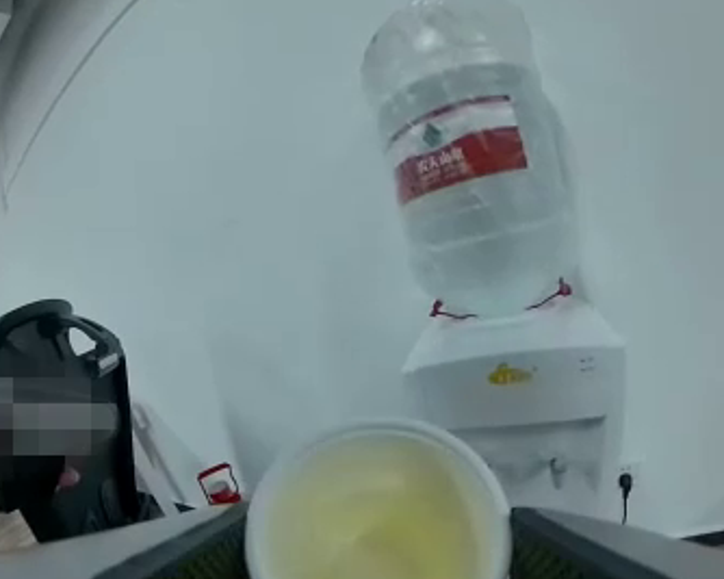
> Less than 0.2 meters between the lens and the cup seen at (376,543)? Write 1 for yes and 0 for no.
1
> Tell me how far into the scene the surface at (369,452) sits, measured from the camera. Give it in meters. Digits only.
0.102
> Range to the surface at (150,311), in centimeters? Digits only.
108.2
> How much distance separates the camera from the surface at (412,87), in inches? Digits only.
15.6
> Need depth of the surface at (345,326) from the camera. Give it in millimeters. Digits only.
775
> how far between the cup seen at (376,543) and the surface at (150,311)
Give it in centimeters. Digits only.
125.4
